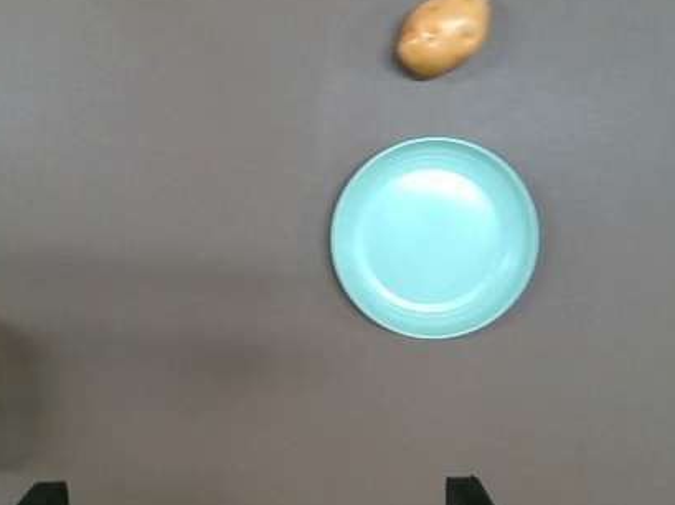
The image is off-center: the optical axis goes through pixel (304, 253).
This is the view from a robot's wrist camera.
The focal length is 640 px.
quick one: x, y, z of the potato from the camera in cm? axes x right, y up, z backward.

[12.8, 20.2, -57.4]

